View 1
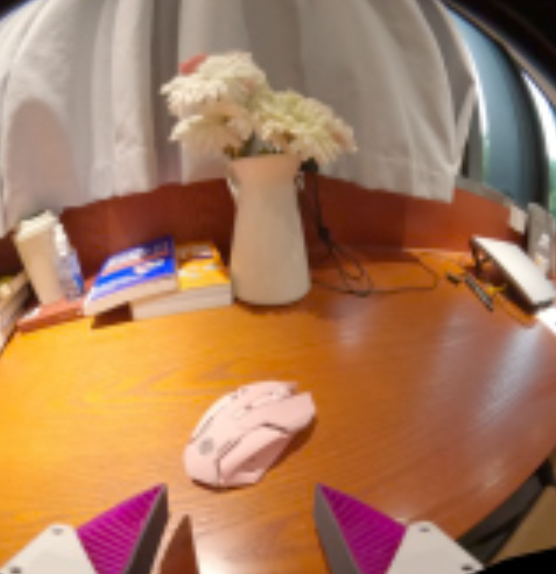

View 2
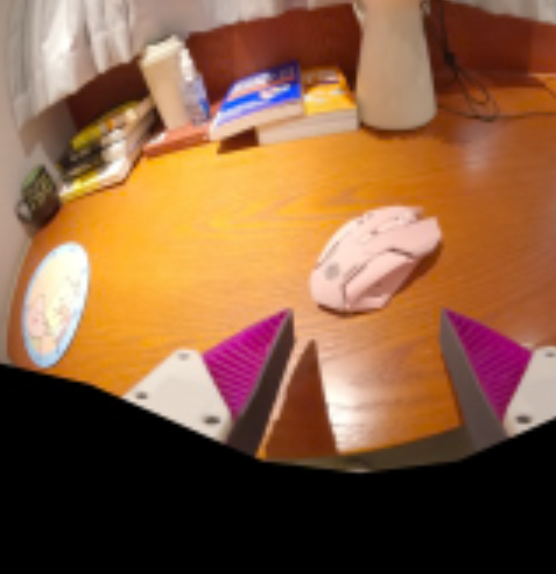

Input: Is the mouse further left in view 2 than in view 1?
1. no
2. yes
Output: 1
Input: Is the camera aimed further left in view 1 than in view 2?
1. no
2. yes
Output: 1
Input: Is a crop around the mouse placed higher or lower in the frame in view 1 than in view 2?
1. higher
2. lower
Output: 2
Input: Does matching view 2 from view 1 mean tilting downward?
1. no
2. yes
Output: 2
